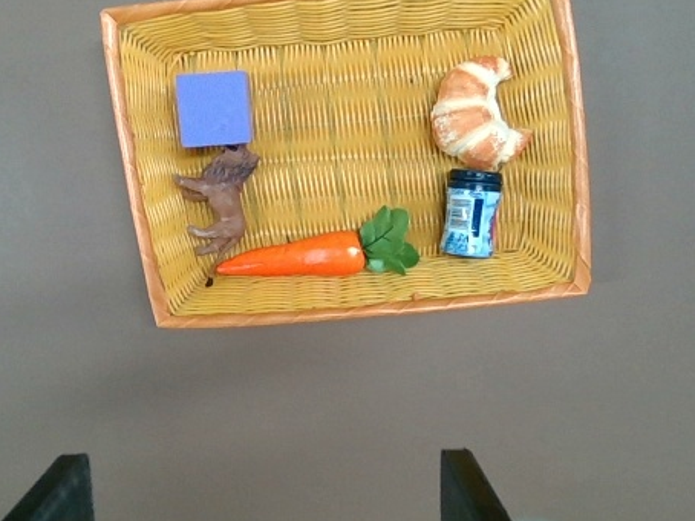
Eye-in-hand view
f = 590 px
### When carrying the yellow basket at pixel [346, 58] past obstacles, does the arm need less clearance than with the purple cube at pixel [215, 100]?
no

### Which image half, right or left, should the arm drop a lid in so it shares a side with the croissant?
right

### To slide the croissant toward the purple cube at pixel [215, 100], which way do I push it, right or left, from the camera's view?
left

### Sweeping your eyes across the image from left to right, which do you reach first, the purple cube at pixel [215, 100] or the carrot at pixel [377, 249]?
the purple cube

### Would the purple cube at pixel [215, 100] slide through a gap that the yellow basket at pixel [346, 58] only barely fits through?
yes

